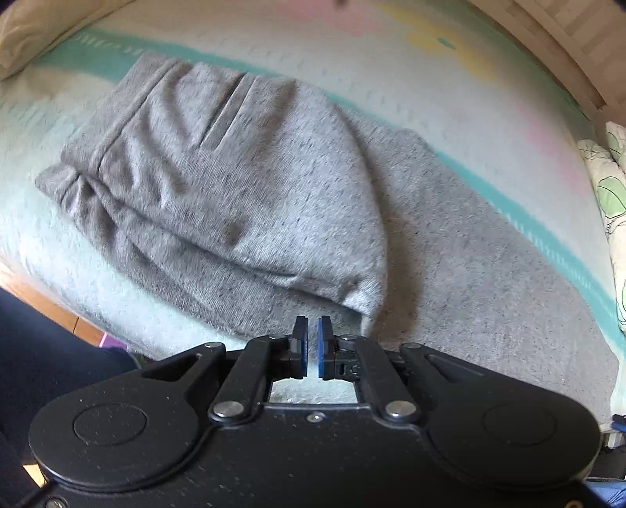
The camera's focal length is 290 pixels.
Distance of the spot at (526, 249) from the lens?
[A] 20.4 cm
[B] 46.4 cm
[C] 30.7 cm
C
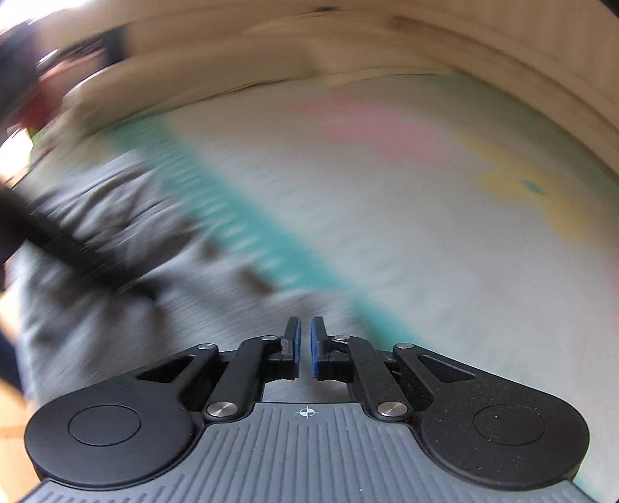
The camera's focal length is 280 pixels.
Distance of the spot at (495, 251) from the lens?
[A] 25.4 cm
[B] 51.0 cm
A
